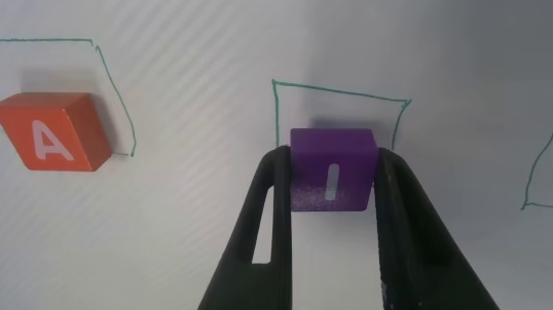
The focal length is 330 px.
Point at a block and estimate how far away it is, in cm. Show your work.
Position in the image: (50, 120)
Endpoints: (52, 92), (52, 169)
Apparent span = 169 - 92 = 77 px
True span ~ 3.2 cm
Distance from the camera = focal length * true span / apparent span = 330 * 3.2 / 77 = 13.7 cm
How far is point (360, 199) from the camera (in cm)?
13.0
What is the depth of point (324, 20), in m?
0.114
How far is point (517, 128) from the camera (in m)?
0.133
